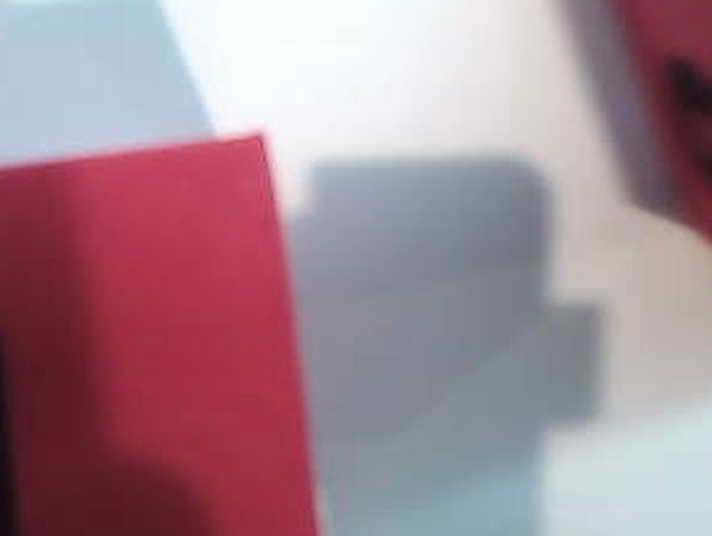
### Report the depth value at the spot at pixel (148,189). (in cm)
7.6 centimetres or so.

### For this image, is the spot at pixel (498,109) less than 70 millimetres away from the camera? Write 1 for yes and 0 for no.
0

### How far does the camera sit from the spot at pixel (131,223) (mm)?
About 76 millimetres from the camera.

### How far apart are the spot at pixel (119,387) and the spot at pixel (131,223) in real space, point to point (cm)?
My estimate is 1.2 centimetres.

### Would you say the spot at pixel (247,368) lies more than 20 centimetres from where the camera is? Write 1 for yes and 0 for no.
0

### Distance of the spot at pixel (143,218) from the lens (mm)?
Somewhere near 76 millimetres.

